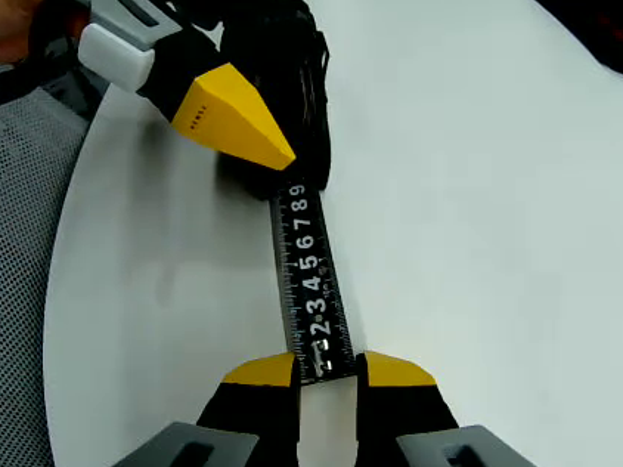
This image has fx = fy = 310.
- Would the black tape measure at pixel x=315, y=318 make it through a 5 centimetres-wide passage?
A. No
B. Yes
- B
- Tell me the distance from the viewpoint to the black tape measure at pixel x=315, y=318.
A. 18 centimetres
B. 11 centimetres
- B
